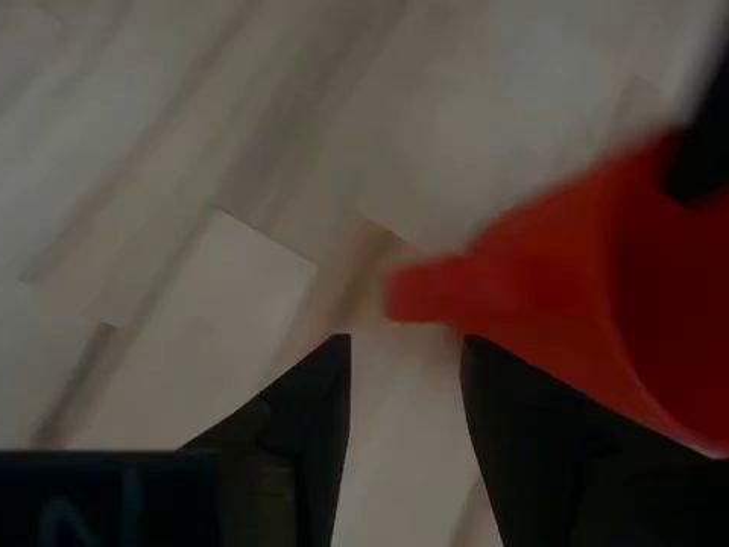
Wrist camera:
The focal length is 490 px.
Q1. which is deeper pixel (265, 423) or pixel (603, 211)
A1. pixel (603, 211)

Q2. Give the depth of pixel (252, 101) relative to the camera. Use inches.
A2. 7.2

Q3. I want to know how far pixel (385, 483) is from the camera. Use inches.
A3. 7.0

